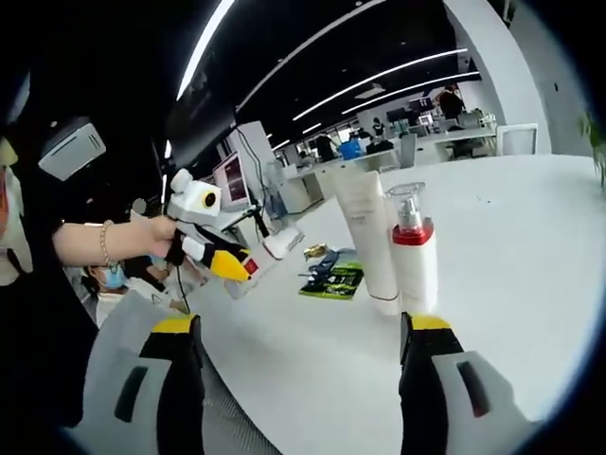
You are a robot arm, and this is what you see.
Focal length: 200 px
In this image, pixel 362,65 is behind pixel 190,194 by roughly 286 centimeters.
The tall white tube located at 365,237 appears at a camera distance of 21 centimeters.
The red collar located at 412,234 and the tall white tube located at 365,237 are 6 centimeters apart.
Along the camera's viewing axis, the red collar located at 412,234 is 16 centimeters out.
